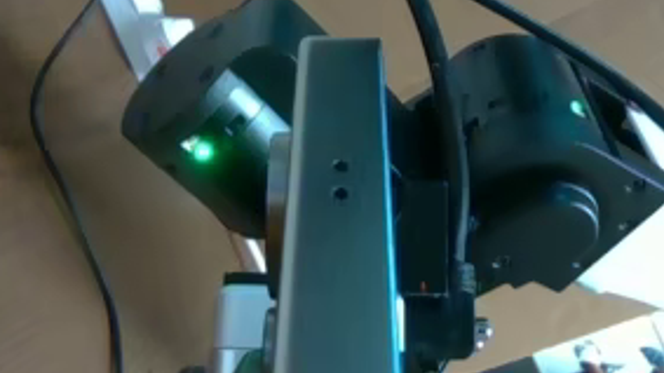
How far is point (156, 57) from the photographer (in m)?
0.640

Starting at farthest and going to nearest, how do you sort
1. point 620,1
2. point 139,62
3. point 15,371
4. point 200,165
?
point 620,1 → point 139,62 → point 15,371 → point 200,165

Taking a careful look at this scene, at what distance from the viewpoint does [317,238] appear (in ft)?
0.275

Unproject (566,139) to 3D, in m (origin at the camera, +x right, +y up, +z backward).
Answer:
(0.074, 0.015, -0.238)

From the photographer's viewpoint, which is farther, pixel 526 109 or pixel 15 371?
pixel 15 371

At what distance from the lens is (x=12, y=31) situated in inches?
20.97

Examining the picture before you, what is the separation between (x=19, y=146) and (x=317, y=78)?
43.7cm

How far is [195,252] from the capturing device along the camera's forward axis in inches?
25.39

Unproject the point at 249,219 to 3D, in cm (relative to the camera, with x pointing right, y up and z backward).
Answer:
(-2.8, -1.1, -26.4)

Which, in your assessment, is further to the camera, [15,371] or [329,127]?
[15,371]

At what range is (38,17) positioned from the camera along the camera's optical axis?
22.28 inches

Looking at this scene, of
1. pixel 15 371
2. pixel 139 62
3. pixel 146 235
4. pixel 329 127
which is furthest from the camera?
pixel 139 62

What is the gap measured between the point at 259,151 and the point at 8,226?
0.275 meters

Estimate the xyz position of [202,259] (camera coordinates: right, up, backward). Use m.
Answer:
(-0.108, -0.060, -0.654)

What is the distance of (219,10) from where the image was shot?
90.7 cm

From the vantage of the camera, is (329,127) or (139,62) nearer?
(329,127)

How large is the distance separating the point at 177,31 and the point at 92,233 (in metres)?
0.196

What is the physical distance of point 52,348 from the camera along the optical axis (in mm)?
458

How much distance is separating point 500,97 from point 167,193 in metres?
0.431

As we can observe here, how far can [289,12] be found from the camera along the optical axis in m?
0.261

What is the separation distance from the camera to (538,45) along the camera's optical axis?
28.8cm

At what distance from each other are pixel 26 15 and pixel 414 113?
0.375m
